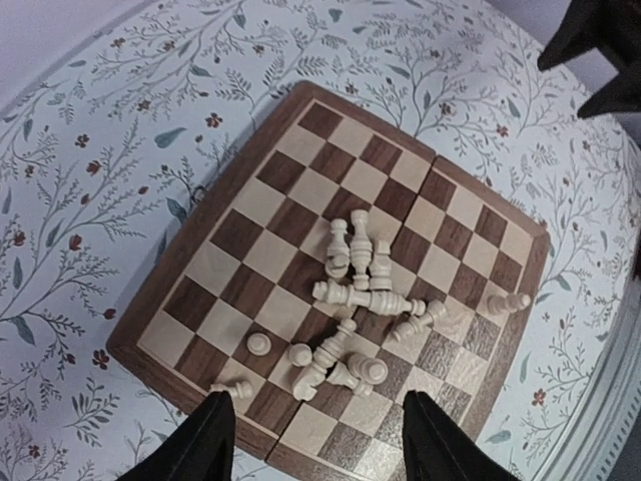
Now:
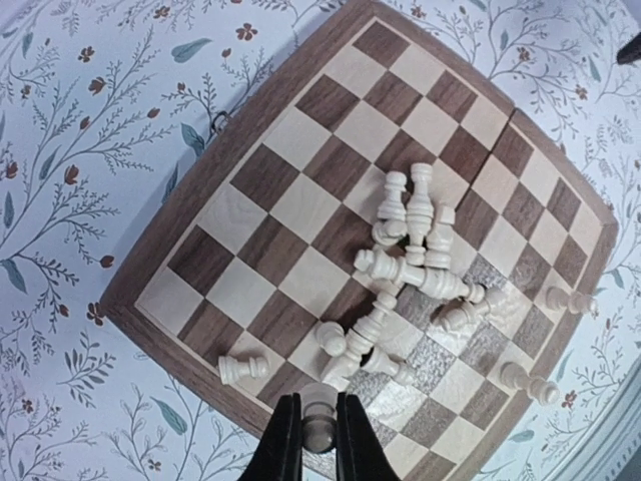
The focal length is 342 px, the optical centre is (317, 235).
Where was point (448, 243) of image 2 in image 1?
[387, 269]
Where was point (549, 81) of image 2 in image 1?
[470, 127]
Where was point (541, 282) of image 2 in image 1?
[480, 293]
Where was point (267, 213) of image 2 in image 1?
[241, 262]
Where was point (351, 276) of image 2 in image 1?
[311, 305]
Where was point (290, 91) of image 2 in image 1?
[251, 166]
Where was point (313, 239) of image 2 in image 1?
[279, 279]
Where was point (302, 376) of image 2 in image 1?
[281, 392]
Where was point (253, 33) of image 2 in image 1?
[219, 121]
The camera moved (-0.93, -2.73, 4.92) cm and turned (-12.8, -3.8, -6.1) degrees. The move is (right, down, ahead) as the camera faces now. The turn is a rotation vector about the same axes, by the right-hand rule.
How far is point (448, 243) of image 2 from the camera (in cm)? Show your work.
Match in image 1: (387, 269)
Lens distortion: small
Without the rotation = (387, 269) rotated by (12.8, 3.8, 6.1) degrees = (411, 201)
Shift in y = 201 − 243 = -42 px
Pixels from centre = 201 − 235 = -34 px
Depth = (focal length × move down − pixels from centre × move ahead) ÷ shift = (342 × (-2.73) − (-34) × 4.92) ÷ (-42) = (-933.66 − (-167.28)) ÷ (-42) = -766.38 ÷ (-42) = 18.2 cm
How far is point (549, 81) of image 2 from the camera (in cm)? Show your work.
Match in image 1: (470, 127)
Lens distortion: too large to triangulate
Depth ≈ 24.2 cm
